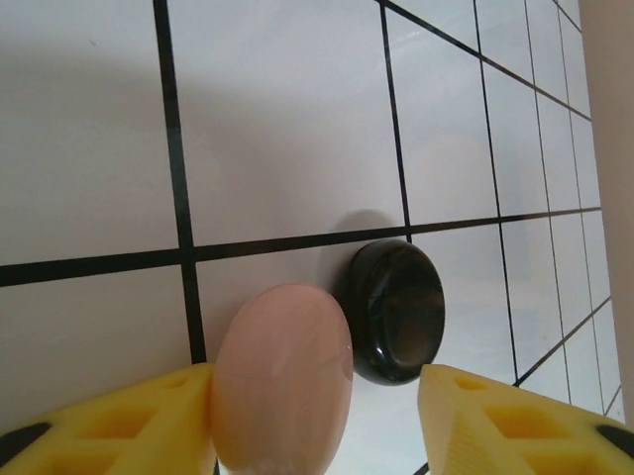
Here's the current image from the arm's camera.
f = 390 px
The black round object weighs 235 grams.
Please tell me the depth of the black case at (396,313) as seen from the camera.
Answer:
about 12.5cm
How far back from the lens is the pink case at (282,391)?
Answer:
about 7.9cm
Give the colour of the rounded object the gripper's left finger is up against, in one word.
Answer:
Pink
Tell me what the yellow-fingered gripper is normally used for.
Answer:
It is normally used for grasping and picking up objects.
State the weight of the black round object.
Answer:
235 grams
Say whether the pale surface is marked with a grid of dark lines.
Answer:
Yes, dark lines form a grid across the pale surface.
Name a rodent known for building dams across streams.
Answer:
The beaver
